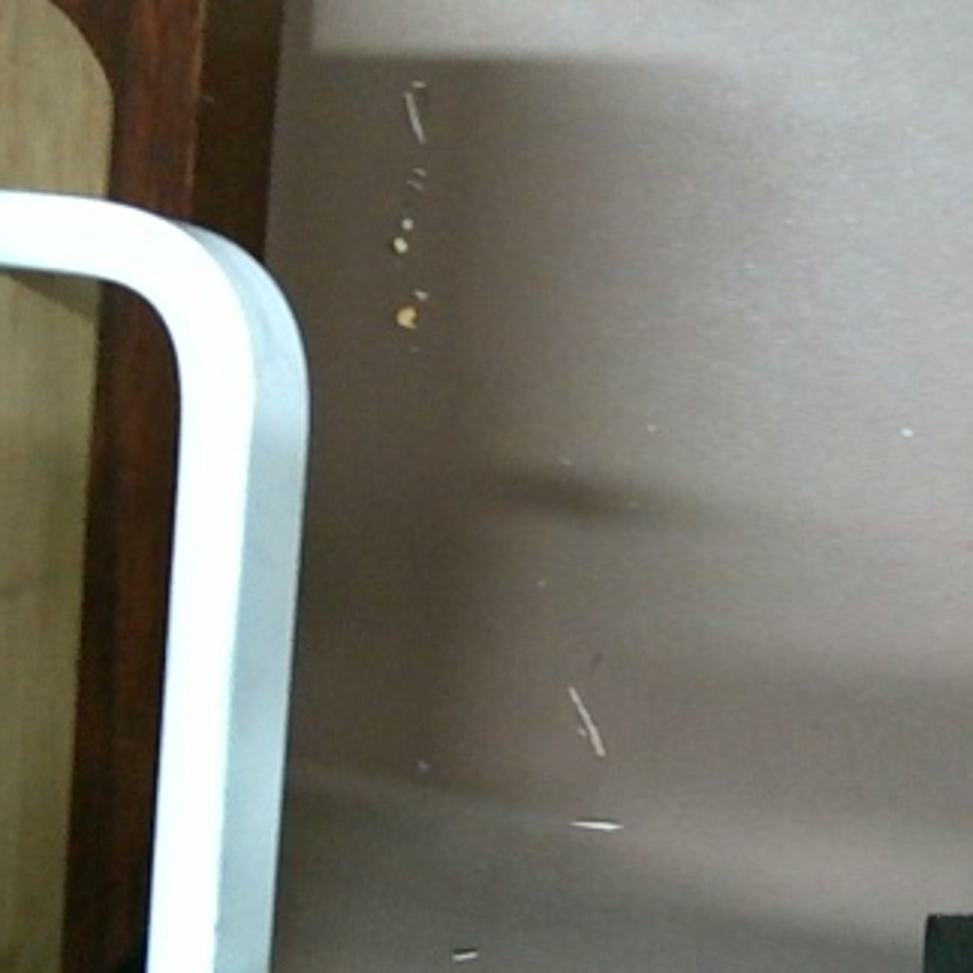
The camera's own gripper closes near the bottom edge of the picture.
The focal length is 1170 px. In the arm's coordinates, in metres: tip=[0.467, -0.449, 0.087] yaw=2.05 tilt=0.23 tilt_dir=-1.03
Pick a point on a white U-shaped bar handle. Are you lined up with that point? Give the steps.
White U-shaped bar handle: at (224, 667)
Where the gripper would land: (711, 734)
Gap right in the image ≈ -0.017 m
Gap up in the image ≈ 0.052 m
Image right, in the arm's axes = (cos(yaw), sin(yaw)) = (cos(2.05), sin(2.05)) = (-0.461, 0.887)
Image up, in the arm's axes = (-sin(yaw), cos(yaw)) = (-0.887, -0.461)
Move = gap right × image right + gap up × image up = -0.017 × (-0.461, 0.887) + 0.052 × (-0.887, -0.461) = (-0.038, -0.039) m
New position = tip + move = (0.467, -0.449) + (-0.038, -0.039) = (0.429, -0.488) m
Length of the move = √((-0.038)² + (-0.039)²) = 0.054 m
Lined up (within 0.02 m)? 0.054 ≥ 0.02, so no
